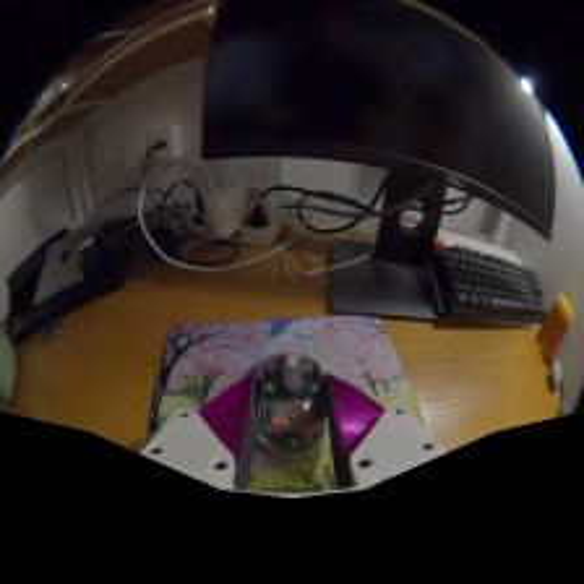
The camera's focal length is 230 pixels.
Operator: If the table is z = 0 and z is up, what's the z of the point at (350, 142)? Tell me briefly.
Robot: It's 20.0 cm up.
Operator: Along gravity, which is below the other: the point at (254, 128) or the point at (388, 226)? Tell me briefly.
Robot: It's the point at (388, 226).
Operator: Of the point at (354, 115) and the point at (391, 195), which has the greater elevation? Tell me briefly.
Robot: The point at (354, 115) is higher.
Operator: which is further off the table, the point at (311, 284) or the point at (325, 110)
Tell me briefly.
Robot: It's the point at (325, 110).
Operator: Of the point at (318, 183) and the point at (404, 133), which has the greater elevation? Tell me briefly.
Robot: It's the point at (404, 133).
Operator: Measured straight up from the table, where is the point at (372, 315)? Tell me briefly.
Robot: Its height is 0.0 cm.
